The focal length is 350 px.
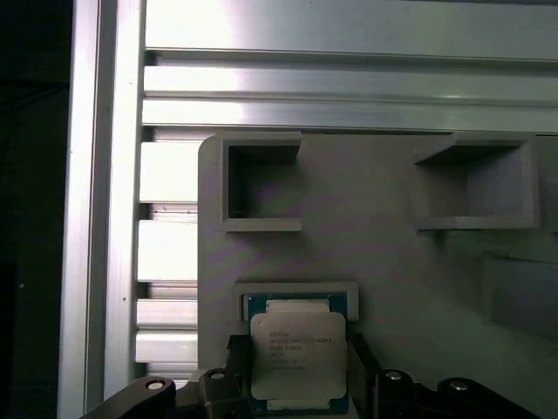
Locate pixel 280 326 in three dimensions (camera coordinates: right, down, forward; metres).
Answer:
(0.001, 0.049, 0.152)

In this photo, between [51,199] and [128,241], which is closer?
[128,241]

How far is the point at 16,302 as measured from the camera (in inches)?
39.19

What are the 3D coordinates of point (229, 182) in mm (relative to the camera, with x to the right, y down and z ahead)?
(-19, -12, 140)

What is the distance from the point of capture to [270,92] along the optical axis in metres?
0.181

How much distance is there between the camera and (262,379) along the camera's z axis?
0.151 m

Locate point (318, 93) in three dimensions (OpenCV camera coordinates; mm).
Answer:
(22, -63, 182)

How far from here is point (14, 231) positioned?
1.009 meters

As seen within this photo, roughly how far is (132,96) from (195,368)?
0.470ft

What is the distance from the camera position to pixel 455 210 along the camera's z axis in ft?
0.569

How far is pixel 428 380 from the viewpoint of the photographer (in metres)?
0.169

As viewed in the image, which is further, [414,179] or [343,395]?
[414,179]

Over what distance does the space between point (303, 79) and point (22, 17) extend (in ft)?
4.069

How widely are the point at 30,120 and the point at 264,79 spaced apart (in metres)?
1.130

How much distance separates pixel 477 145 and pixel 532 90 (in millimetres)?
85

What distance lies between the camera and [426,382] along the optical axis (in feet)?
0.555

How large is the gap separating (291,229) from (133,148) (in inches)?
3.89

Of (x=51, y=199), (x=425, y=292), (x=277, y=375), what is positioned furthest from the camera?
(x=51, y=199)

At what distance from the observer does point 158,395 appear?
9.9 centimetres

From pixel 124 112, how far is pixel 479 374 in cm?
22.4

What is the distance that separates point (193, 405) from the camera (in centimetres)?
10.0

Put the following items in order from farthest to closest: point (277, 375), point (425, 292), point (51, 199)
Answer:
point (51, 199)
point (425, 292)
point (277, 375)

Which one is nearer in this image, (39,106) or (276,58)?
(276,58)
